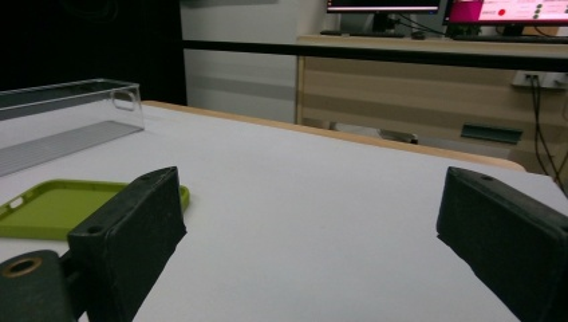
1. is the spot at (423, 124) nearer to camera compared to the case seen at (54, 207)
No.
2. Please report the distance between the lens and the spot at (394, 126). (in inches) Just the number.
57.4
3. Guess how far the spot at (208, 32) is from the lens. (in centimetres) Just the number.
166.1
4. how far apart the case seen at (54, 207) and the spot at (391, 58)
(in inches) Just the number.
41.7
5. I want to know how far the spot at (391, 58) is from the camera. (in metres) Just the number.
1.038
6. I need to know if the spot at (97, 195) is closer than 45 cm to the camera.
Yes.
